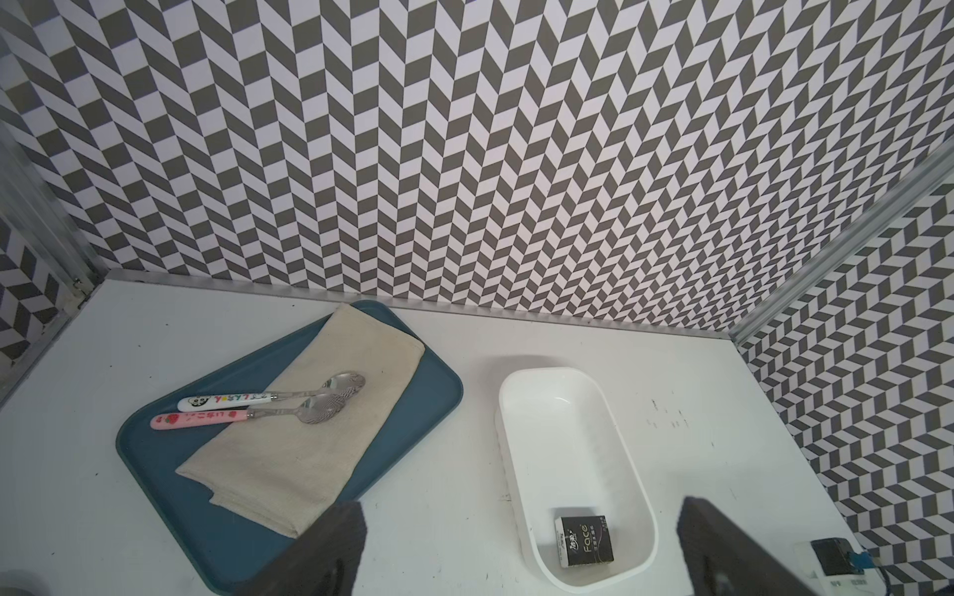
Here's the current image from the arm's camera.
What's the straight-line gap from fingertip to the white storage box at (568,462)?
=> approx 42.8 centimeters
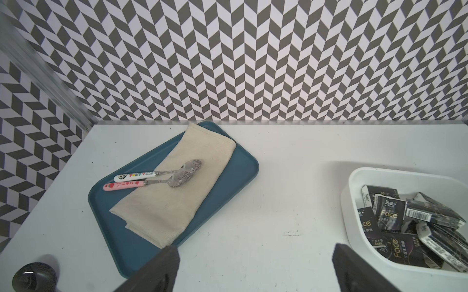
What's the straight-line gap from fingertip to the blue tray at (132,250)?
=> approx 30.0 centimeters
